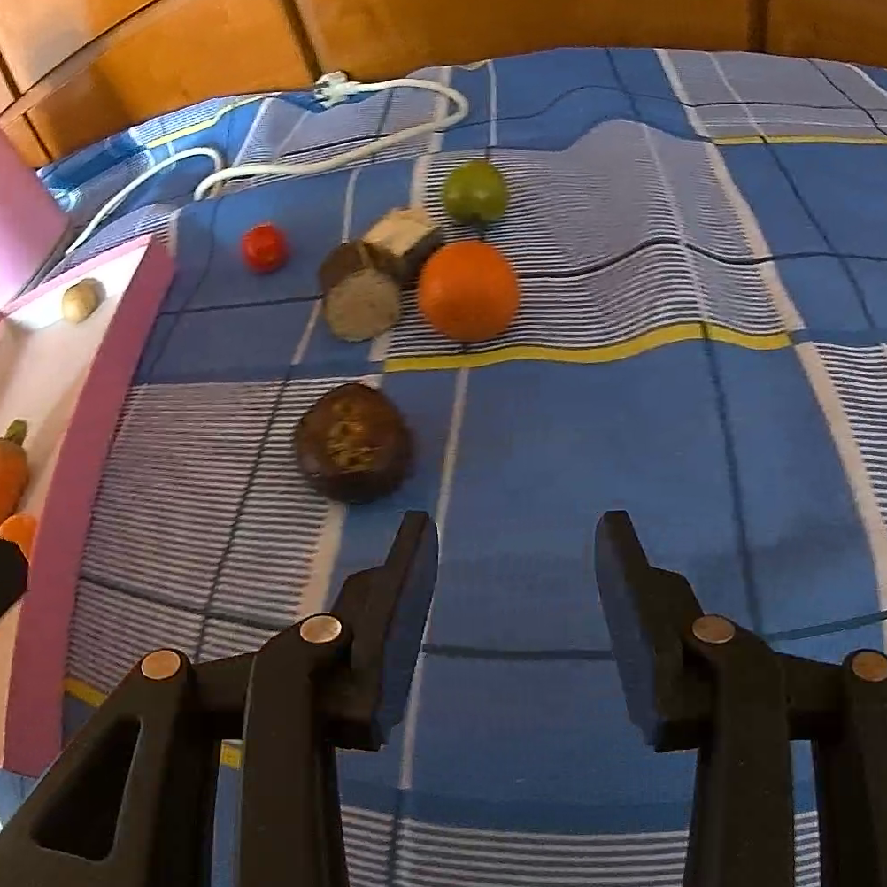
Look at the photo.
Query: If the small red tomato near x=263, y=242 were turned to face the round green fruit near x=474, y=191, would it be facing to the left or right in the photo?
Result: right
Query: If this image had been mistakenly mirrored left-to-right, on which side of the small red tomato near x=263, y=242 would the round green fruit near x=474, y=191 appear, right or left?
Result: left
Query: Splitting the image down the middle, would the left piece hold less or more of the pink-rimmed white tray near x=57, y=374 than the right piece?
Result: more
